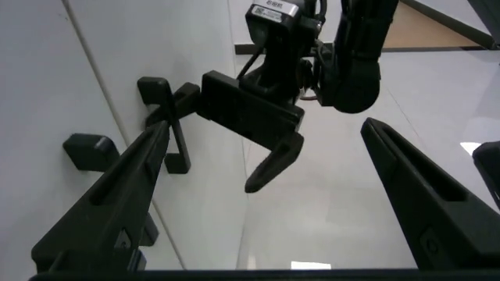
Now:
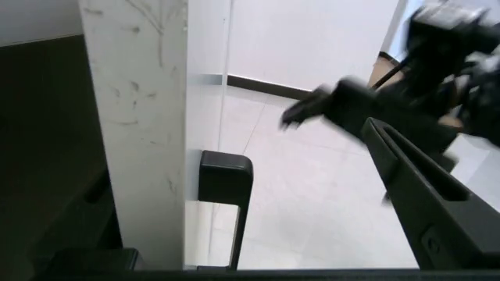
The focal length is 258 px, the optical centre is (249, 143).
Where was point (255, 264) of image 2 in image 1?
[293, 199]
